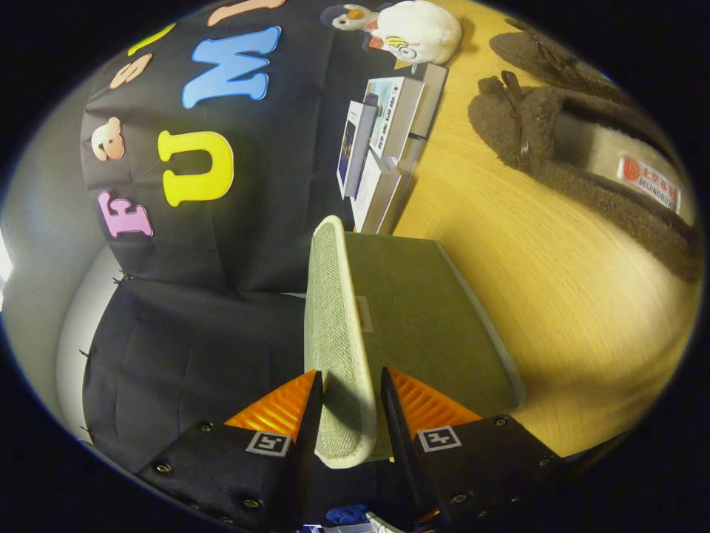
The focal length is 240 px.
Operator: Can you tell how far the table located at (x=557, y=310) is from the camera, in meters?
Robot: 0.146 m.
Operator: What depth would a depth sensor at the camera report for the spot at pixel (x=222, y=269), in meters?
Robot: 0.973 m.
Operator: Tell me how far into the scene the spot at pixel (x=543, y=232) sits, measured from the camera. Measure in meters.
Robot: 0.162 m.
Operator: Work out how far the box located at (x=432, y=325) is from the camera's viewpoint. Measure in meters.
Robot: 0.196 m.
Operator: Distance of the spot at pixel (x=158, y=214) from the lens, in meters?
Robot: 0.722 m.
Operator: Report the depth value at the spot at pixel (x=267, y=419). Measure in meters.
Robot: 0.078 m.
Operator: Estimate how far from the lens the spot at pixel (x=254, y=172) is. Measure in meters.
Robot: 0.695 m.
